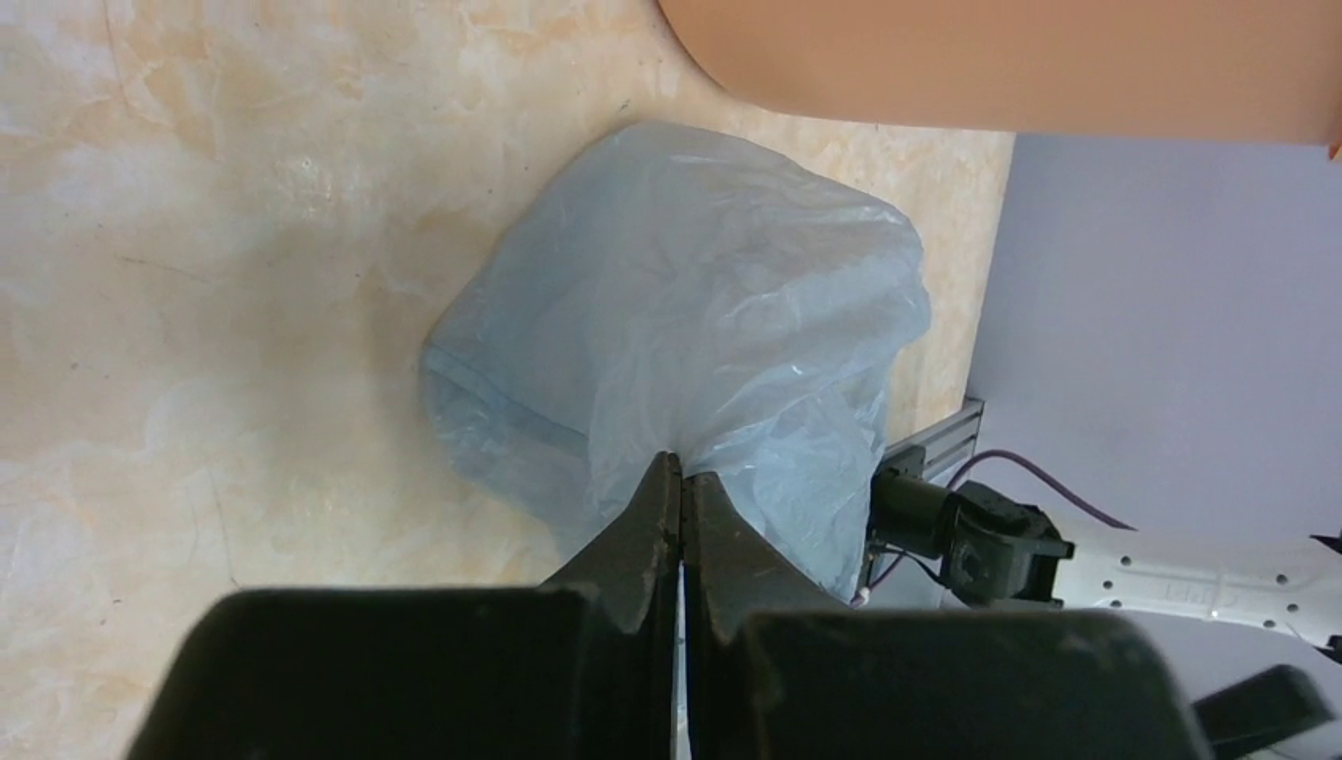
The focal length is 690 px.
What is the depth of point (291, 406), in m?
0.209
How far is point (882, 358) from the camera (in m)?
0.204
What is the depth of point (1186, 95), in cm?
19.7
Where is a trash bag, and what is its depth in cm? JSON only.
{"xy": [692, 309], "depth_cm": 17.9}
